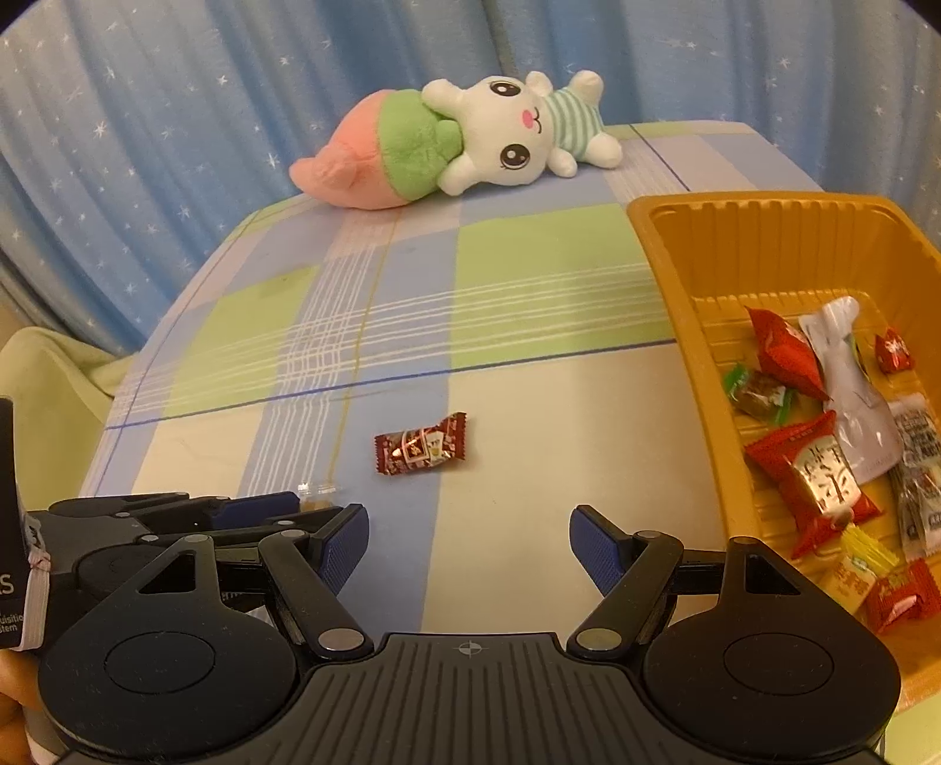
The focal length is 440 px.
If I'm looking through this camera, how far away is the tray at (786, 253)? The camera is 0.216 metres from the tray at (786, 253).
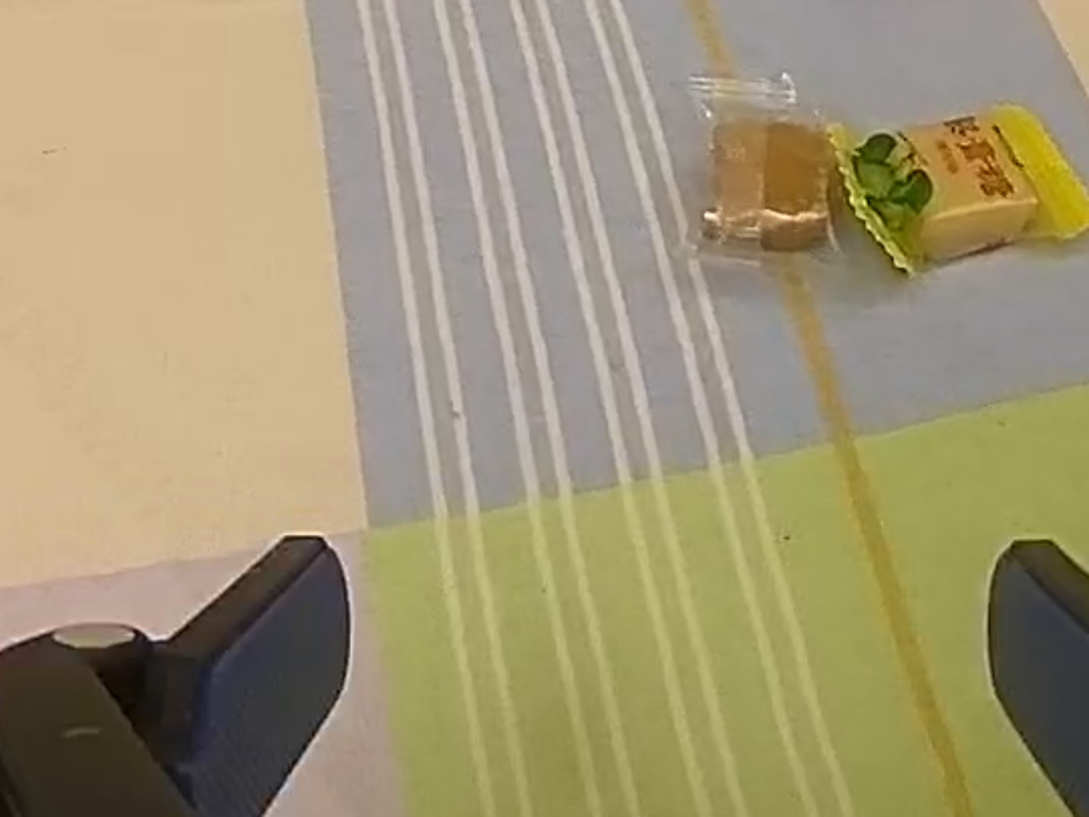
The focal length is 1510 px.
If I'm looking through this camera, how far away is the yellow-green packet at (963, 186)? The camera is 0.259 metres from the yellow-green packet at (963, 186).
